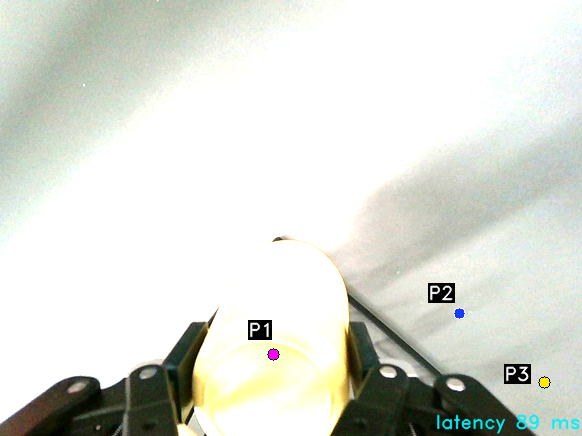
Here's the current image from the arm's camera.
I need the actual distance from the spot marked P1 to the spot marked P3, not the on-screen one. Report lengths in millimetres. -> 341 mm
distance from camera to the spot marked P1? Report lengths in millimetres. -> 118 mm
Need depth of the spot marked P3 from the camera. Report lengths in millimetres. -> 329 mm
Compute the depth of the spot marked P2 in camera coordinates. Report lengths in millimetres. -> 328 mm
